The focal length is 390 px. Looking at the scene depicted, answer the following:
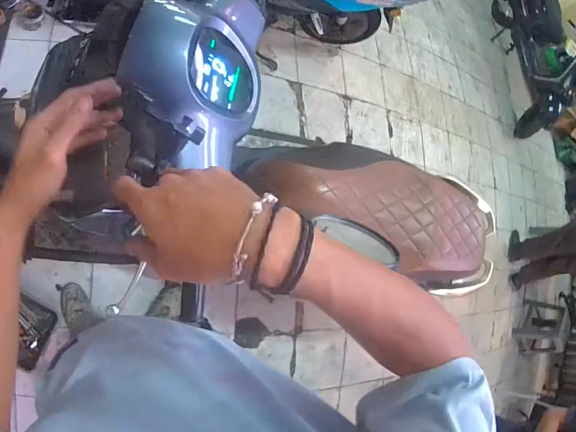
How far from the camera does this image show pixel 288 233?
0.269 metres

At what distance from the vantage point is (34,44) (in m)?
1.258

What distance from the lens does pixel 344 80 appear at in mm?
2027

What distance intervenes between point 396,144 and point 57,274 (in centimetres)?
185.8

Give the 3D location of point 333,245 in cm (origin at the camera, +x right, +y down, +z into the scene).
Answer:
(3.4, 2.1, 28.4)

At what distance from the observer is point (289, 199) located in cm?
90.5

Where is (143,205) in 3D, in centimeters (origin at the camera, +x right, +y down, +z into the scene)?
(-11.1, -0.9, 28.2)

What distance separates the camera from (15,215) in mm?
289

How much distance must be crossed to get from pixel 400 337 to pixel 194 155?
0.365m

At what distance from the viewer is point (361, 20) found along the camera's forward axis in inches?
66.15

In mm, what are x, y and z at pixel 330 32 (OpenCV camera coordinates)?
(241, -837, 1648)

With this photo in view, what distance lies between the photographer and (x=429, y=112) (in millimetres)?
2388

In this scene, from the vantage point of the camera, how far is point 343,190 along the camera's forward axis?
0.962 metres

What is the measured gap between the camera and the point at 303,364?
174.9 cm

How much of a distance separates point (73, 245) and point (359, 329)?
1.256m
